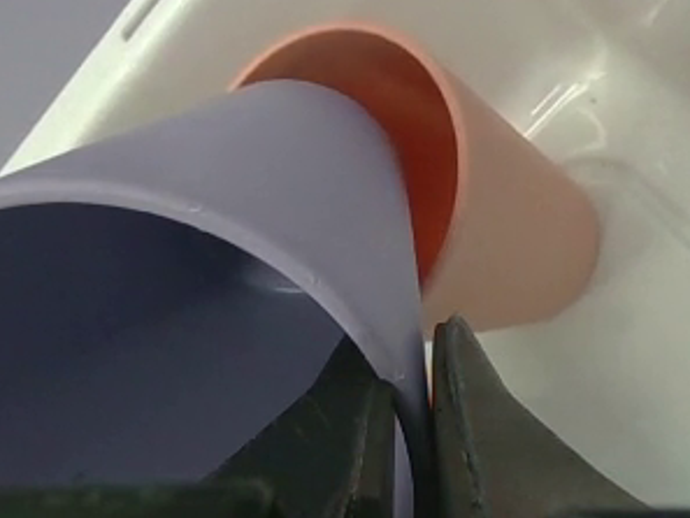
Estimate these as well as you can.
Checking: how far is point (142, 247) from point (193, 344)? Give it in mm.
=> 22 millimeters.
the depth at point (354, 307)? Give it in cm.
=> 10.8 centimeters.
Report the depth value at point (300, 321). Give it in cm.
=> 20.3 centimeters.
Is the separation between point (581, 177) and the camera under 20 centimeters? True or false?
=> False.
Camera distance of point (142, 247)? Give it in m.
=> 0.181 meters.
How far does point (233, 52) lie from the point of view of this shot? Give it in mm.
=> 279 millimeters.
